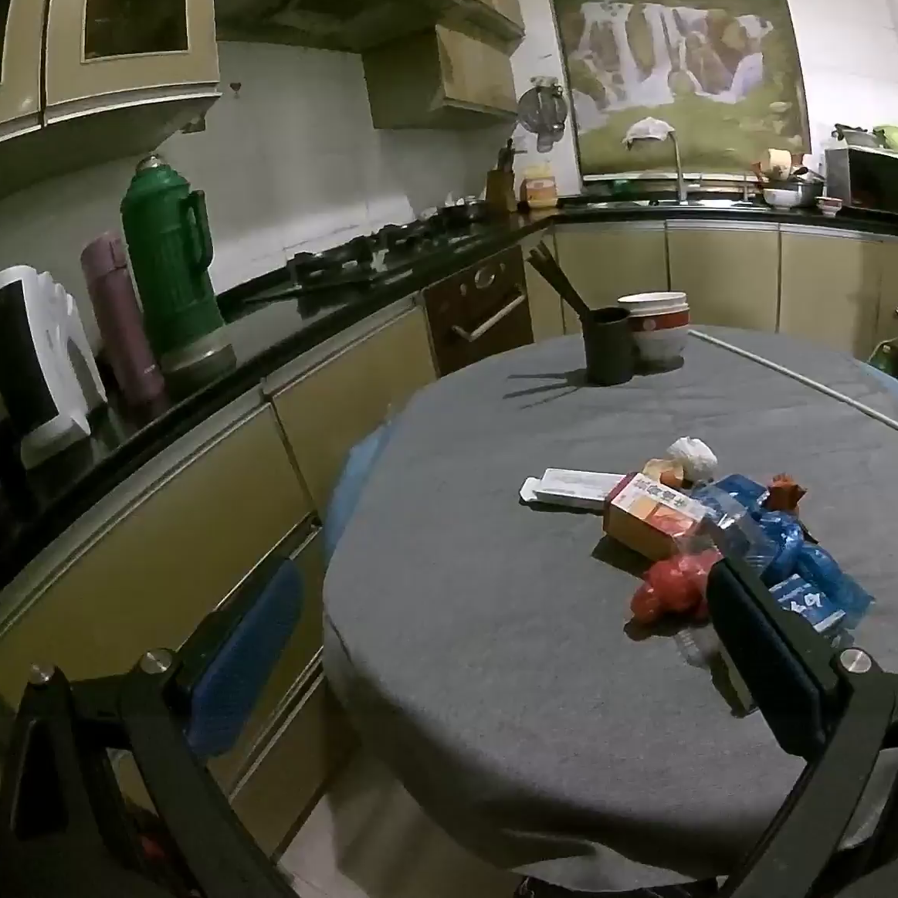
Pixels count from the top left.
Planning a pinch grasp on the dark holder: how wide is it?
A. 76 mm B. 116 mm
A
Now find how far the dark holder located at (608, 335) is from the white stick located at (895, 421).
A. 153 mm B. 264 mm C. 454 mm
C
